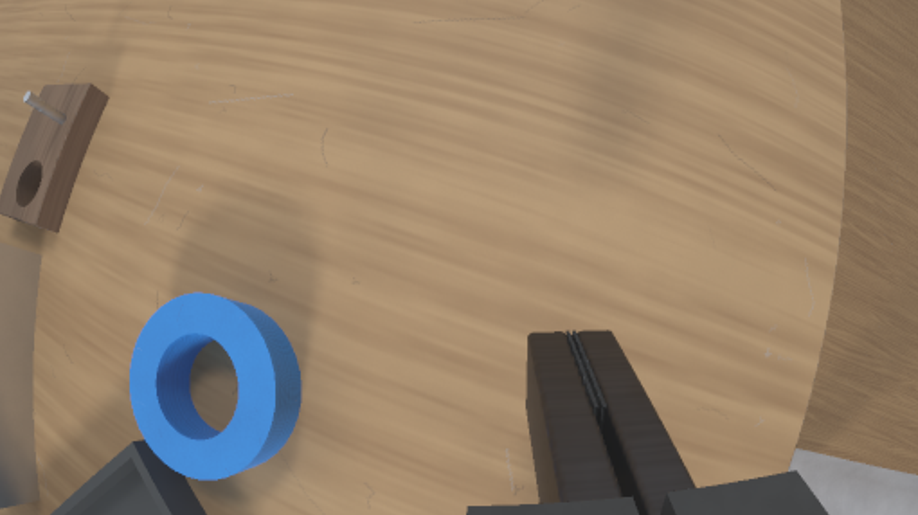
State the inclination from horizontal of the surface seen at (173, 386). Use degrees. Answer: 90
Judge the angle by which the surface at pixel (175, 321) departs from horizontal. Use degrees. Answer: 0
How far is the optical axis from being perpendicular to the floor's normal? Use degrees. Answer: 76
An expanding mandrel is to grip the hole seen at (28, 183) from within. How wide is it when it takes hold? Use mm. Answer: 22
